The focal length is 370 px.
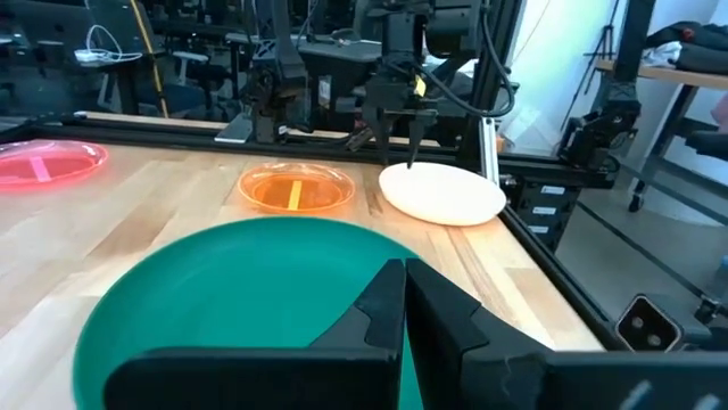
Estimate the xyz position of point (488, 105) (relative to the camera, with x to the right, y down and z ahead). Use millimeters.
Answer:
(202, -171, 611)

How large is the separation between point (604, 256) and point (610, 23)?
6.526ft

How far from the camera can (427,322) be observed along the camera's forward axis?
0.253ft

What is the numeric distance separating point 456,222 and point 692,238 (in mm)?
2661

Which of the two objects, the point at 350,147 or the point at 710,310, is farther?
the point at 710,310

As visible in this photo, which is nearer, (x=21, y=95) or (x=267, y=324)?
(x=267, y=324)

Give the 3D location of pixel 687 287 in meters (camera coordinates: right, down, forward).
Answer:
(1.587, 0.393, 1.805)

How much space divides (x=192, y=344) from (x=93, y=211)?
255mm

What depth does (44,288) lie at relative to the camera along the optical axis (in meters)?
0.301

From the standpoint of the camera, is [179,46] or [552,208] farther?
[179,46]

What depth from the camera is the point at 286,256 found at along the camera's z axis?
0.350m

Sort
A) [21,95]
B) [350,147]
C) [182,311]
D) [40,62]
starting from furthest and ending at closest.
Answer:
[21,95]
[40,62]
[350,147]
[182,311]

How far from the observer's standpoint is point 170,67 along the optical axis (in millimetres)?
2731

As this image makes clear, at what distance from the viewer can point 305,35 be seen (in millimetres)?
1011

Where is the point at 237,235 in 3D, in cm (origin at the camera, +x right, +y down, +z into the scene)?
(-11.8, 2.4, 33.4)

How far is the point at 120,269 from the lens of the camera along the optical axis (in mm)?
333

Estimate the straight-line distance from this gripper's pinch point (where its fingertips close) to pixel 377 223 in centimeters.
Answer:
35.4

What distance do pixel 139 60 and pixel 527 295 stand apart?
7.138ft

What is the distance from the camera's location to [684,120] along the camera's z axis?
2.299 meters

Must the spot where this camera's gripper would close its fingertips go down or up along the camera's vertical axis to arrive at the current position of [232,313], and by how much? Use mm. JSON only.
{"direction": "down", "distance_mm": 64}

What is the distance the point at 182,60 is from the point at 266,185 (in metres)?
2.824

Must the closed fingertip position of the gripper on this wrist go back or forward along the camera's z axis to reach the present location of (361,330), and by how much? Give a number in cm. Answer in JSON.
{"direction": "back", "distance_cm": 4.6}

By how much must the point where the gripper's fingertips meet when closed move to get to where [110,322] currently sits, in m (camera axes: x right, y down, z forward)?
(-0.178, 0.056, 0.129)

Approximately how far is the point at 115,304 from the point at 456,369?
266 millimetres

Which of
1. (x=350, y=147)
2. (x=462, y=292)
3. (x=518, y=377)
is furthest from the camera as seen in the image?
(x=350, y=147)

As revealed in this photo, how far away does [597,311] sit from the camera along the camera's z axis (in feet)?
1.164

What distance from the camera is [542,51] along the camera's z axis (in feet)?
9.738
